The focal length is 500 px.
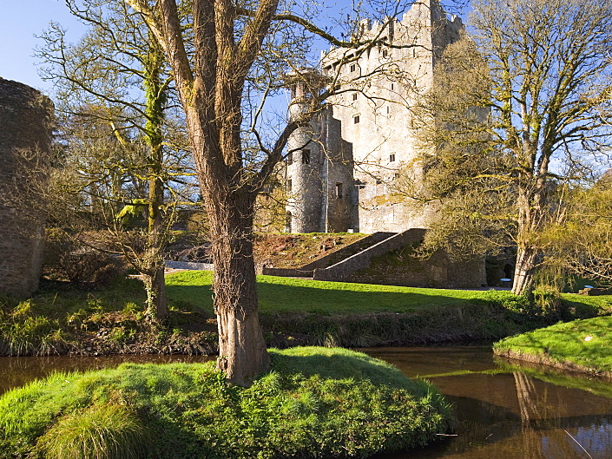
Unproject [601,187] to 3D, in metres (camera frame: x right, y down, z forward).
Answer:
(8.78, -1.24, 14.89)

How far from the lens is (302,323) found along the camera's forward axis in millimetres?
13542

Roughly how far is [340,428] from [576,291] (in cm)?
2343

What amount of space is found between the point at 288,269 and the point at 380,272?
4180 millimetres

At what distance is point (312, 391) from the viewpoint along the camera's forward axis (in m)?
6.42

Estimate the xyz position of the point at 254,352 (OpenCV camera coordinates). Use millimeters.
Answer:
(-677, 1627, 6604)

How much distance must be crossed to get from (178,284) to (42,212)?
482 centimetres

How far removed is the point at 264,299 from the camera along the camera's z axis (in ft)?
49.8

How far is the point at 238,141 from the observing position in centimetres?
665

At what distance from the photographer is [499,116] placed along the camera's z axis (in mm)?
16819

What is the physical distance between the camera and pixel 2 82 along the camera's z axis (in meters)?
13.1

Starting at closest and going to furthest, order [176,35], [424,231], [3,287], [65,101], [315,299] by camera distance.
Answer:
1. [176,35]
2. [65,101]
3. [3,287]
4. [315,299]
5. [424,231]

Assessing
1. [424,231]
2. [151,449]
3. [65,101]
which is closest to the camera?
[151,449]

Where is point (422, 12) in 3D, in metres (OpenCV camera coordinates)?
(6.88, -12.84, 29.53)

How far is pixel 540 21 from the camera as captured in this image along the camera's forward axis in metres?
15.5

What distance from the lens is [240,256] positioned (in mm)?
6544

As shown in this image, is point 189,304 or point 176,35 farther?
point 189,304

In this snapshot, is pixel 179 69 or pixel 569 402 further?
pixel 569 402

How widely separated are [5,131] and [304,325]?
937 centimetres

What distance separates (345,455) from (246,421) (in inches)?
48.2

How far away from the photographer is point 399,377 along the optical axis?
24.5ft

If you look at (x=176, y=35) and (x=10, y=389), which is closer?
(x=176, y=35)

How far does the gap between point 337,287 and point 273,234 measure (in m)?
8.91
